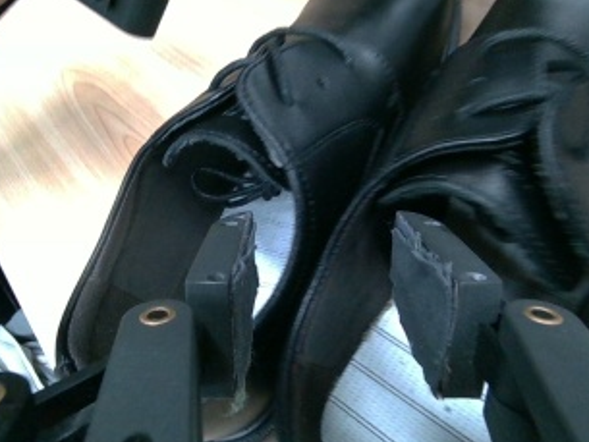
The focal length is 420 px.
<question>What's the distance from my viewpoint to the spot at pixel column 55, row 414? Round it.</question>
<answer>Somewhere near 6 cm.</answer>
<question>What's the range from the camera to the spot at pixel column 431, row 105? Round it.</question>
<answer>Looks like 12 cm.</answer>
<question>Report the depth value at the spot at pixel column 439, row 269. Round it.</question>
<answer>I'd say 8 cm.</answer>
<question>How far does the spot at pixel column 564, row 107 lie from the point of view of this shot? Round it.</question>
<answer>Its depth is about 11 cm.</answer>
<question>From this vantage point, how far off is the spot at pixel column 481, row 294? Round it.</question>
<answer>Looks like 7 cm.</answer>
<question>Need depth of the spot at pixel column 211, row 199 from the camera. Round it.</question>
<answer>The depth is 19 cm.</answer>
